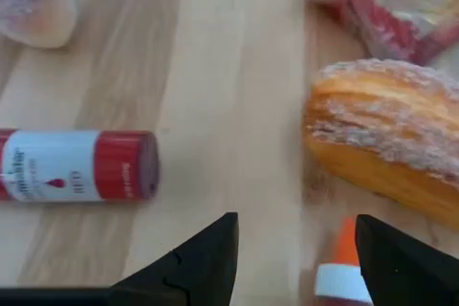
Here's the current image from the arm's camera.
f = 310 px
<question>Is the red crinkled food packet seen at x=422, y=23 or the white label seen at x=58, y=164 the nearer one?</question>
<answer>The white label is nearer the lens.</answer>
